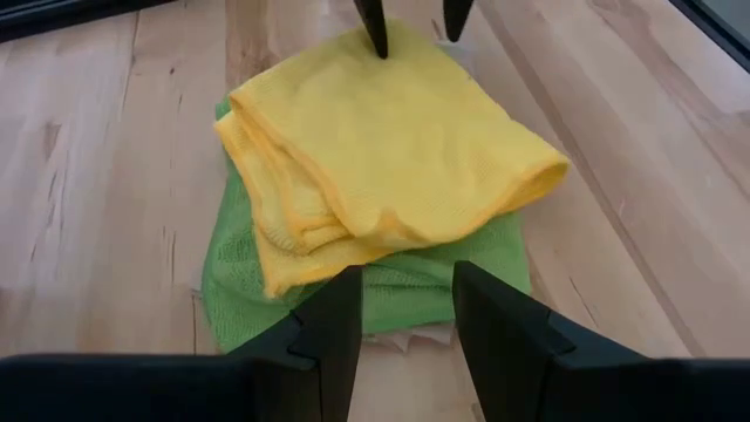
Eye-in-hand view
Forward distance along the tool axis, fingertips to the loose rumpled hems at (275,201)?
76 millimetres

Which way should I jog the tool to line it up with the loose rumpled hems at (275,201), left or right?
Left

